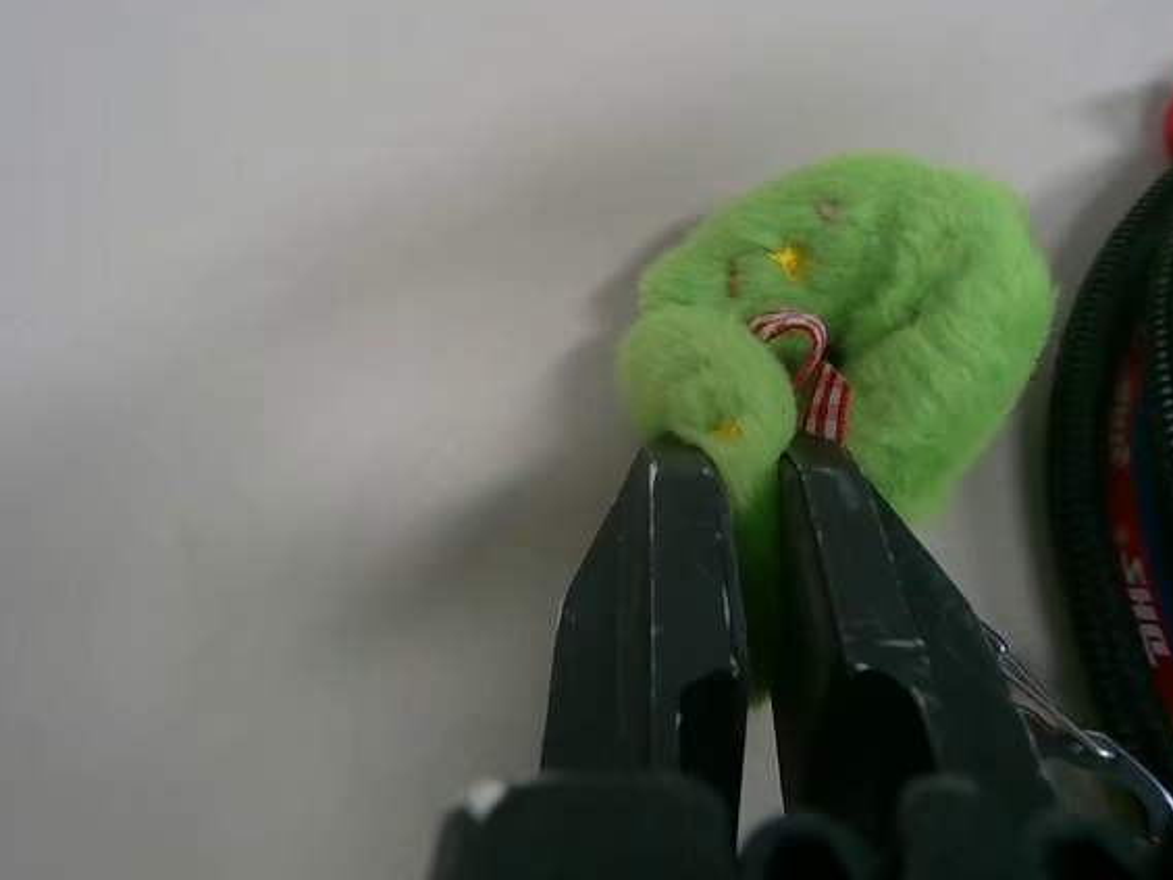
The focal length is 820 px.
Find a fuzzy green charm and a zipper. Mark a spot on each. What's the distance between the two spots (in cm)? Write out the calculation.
Fuzzy green charm: at (882, 288), depth ≈ 10.4 cm
Zipper: at (1163, 446), depth ≈ 10.5 cm
Offset in the image plane ≈ 4.2 cm
Depth offset = 10.5 - 10.4 = 0.1 cm
Distance = √(offset in the image plane² + depth offset²) = √(4.2² + 0.1²) = 4.2 cm
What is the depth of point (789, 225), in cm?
10.5
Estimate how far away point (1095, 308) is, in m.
0.124
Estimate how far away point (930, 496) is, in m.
0.102
